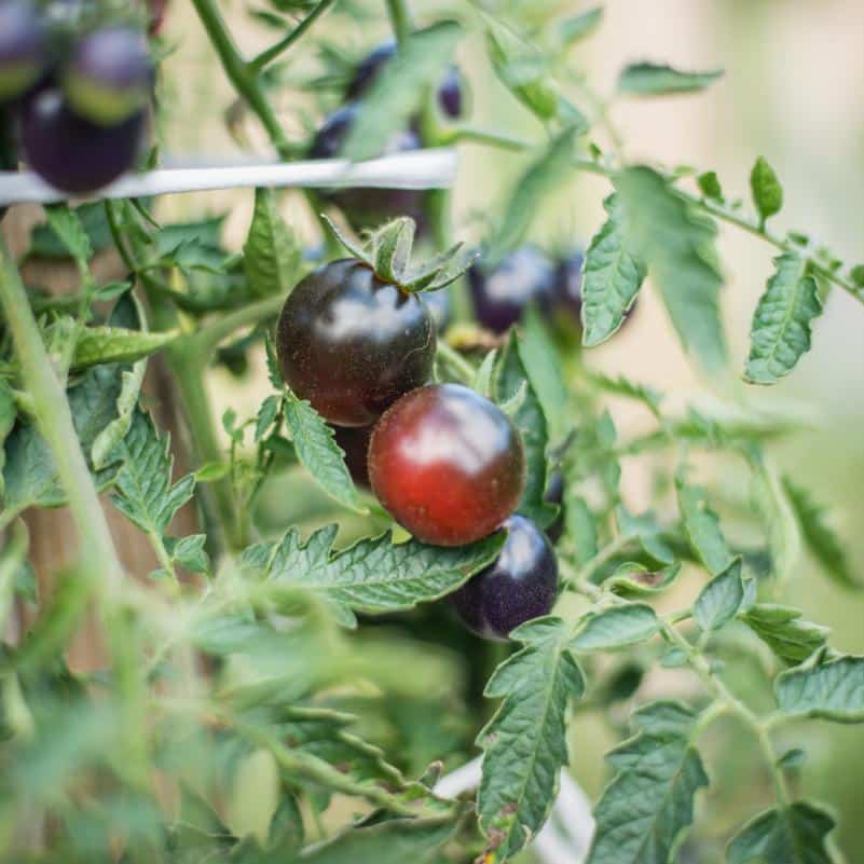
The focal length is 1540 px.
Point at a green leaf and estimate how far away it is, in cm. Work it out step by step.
Pixel: (375, 570)
Opposite edges: (268, 572), (497, 553)
Size in the image = √((497 − 268)² + (572 − 553)²) = 230 px
Actual size ≈ 5.3 cm
Distance from the camera = focal length × actual size / size in the image = 1540 × 5.3 / 230 = 35.5 cm
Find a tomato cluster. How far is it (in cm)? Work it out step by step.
Pixel: (416, 433)
Opposite edges: (310, 274), (540, 613)
Size in the image = √((540 − 310)² + (613 − 274)²) = 410 px
Actual size ≈ 9.9 cm
Distance from the camera = focal length × actual size / size in the image = 1540 × 9.9 / 410 = 37.2 cm
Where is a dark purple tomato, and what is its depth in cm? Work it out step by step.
Pixel: (353, 342)
Opposite edges: (300, 283), (400, 396)
Size in the image = √((400 − 300)² + (396 − 283)²) = 151 px
Actual size ≈ 3.7 cm
Distance from the camera = focal length × actual size / size in the image = 1540 × 3.7 / 151 = 37.7 cm
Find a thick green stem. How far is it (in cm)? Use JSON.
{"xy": [60, 449], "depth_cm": 32.8}
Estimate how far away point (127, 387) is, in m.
0.368
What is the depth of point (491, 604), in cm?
38.3
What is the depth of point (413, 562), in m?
0.363
